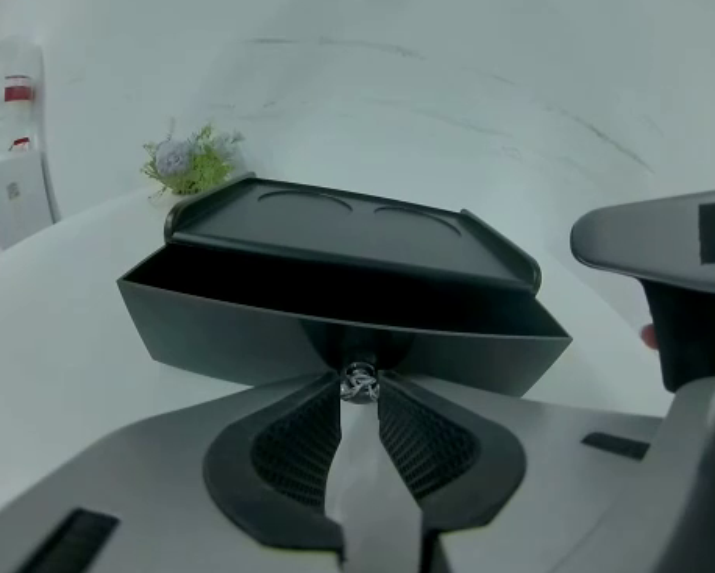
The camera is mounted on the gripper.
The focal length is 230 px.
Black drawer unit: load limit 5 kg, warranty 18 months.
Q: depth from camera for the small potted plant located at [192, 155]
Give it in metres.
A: 0.298m
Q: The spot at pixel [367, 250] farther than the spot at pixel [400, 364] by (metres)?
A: 0.023m
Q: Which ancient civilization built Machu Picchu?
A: The Inca civilization built Machu Picchu.
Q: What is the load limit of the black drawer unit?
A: The load limit of the black drawer unit is 5 kg.
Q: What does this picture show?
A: A gripper is closed around the shiny knob of an open black drawer on a white surface, with a small flowering plant behind it.
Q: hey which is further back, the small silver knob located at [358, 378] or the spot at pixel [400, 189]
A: the spot at pixel [400, 189]
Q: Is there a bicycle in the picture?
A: No, there is no bicycle in the picture.
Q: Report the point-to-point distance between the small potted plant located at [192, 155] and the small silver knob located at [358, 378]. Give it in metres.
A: 0.411m
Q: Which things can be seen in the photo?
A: Black drawer unit, shiny knob, gripper, flowering plant, red-and-white items
